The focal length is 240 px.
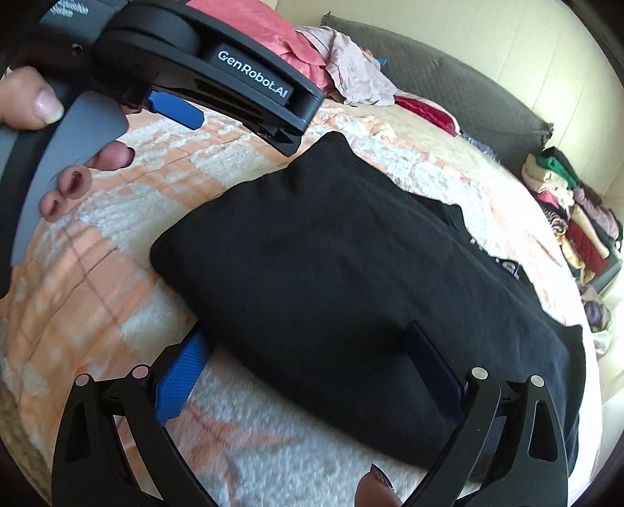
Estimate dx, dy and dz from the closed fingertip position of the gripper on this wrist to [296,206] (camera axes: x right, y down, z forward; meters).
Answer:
(-0.010, -0.068, 0.021)

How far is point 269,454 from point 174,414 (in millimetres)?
44

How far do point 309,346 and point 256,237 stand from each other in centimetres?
6.0

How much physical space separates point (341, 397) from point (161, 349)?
0.084 meters

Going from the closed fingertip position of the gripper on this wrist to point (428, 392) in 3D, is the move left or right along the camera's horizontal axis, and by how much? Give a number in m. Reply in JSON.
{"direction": "right", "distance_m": 0.055}

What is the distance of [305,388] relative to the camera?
8.7 centimetres

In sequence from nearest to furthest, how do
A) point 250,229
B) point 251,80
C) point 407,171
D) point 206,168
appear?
point 251,80, point 250,229, point 206,168, point 407,171

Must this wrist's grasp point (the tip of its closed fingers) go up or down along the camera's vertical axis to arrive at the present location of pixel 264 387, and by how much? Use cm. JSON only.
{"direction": "down", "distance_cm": 2.2}

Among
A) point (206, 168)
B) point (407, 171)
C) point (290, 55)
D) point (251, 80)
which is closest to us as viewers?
point (251, 80)

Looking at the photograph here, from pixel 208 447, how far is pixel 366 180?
0.218m

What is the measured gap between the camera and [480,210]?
0.345 m

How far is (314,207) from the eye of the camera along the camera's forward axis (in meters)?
0.155

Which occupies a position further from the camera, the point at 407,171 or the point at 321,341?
the point at 407,171

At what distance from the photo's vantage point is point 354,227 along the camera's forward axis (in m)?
0.153

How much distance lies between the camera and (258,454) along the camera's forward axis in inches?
2.88

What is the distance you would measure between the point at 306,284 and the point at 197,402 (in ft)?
0.247

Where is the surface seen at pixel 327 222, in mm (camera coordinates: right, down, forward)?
(11, -21, 149)

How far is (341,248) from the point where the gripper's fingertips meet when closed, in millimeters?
44

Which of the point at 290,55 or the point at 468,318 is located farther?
the point at 290,55

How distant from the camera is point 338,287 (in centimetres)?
11.5

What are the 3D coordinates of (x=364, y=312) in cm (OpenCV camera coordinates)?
(2.6, 2.7, 11.0)

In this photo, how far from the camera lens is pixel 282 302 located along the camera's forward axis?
102mm

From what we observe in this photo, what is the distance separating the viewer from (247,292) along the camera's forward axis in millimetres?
99

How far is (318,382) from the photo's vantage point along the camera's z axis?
3.47 inches

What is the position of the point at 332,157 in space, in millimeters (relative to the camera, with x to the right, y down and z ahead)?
(19, -87, 199)

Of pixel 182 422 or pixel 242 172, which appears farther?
pixel 242 172

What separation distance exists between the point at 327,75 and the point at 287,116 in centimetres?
72.0
